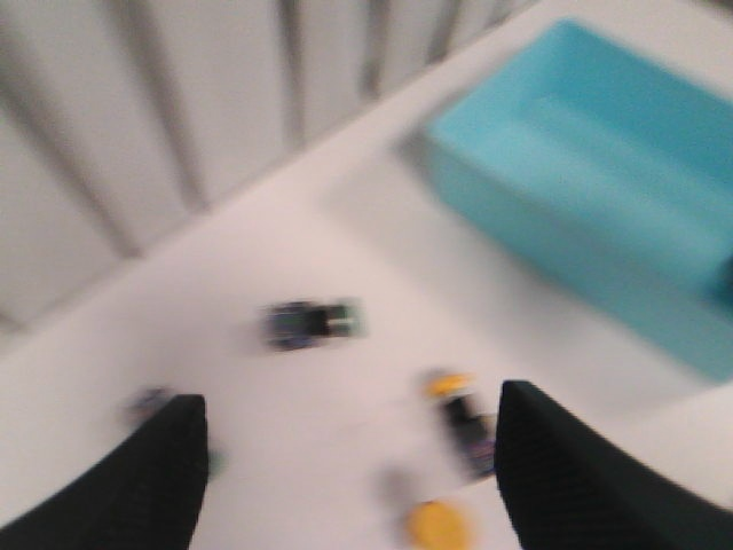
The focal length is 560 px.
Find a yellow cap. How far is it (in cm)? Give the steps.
Pixel: (436, 526)
Opposite edges: (408, 525), (466, 525)
Span in the image = 466 − 408 = 58 px
Real span ≈ 3.6 cm
Distance = focal length × real span / span in the image = 560 × 3.6 / 58 = 34.8 cm
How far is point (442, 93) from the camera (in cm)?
64.9
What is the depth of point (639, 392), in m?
0.472
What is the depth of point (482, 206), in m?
0.516
